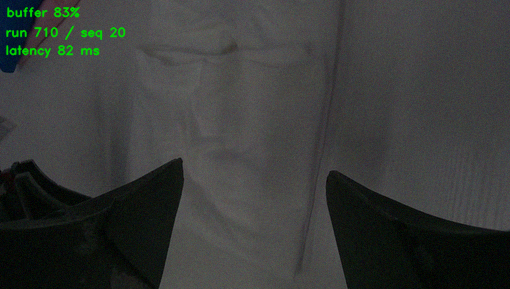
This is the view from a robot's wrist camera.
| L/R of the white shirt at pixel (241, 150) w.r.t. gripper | left |
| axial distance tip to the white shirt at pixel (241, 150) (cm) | 8 |
